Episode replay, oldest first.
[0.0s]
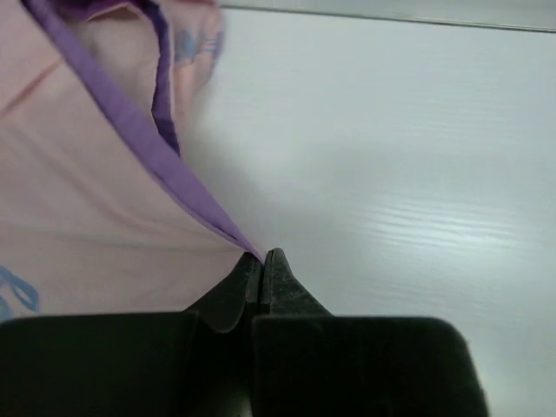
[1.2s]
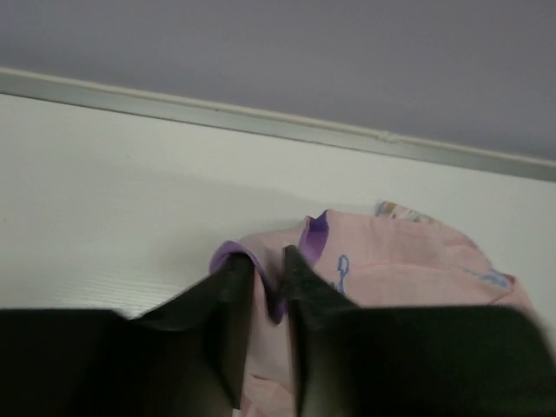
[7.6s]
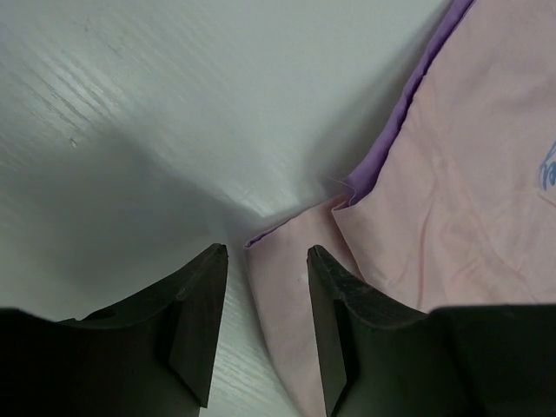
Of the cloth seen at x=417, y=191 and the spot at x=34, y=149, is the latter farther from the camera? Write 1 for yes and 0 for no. 0
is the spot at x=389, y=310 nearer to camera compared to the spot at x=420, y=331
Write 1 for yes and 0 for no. 0
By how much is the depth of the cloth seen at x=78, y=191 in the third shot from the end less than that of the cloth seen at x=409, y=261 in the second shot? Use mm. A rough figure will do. 183 millimeters
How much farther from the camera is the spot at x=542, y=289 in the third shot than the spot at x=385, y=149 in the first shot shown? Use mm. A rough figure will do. 90 millimeters
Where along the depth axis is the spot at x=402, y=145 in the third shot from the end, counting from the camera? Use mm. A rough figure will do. 196 millimeters
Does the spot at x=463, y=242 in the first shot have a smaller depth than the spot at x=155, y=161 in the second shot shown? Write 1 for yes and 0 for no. 1
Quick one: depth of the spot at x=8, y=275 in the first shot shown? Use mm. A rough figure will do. 180 millimeters
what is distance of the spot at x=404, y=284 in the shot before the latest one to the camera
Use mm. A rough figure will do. 348 millimeters
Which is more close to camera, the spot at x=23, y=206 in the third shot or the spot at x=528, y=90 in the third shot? The spot at x=23, y=206 in the third shot
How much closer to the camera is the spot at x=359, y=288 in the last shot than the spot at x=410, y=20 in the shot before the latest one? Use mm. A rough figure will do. 180 millimeters
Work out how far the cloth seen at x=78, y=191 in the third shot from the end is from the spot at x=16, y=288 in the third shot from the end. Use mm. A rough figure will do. 62 millimeters
